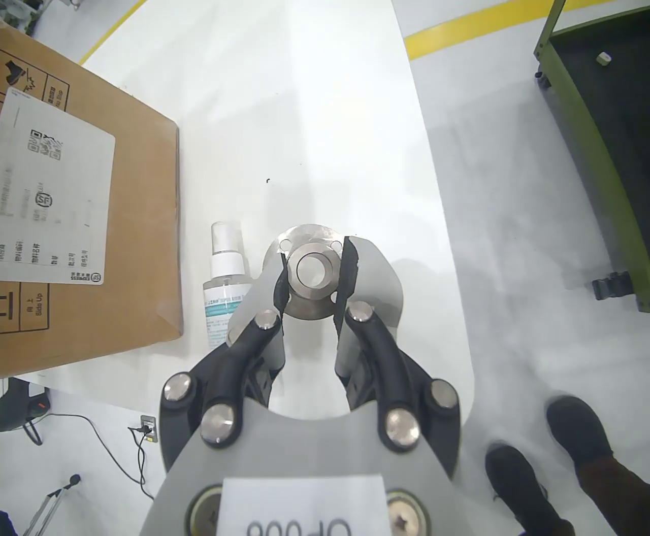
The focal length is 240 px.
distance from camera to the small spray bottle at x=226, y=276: 192 millimeters.
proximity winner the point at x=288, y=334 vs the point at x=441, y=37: The point at x=288, y=334.
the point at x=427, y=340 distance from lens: 155 millimeters.
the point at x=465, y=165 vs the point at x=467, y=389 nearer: The point at x=467, y=389.
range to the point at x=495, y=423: 636 millimeters.
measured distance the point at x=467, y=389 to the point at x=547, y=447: 804 millimeters.
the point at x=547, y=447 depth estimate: 580 millimeters.
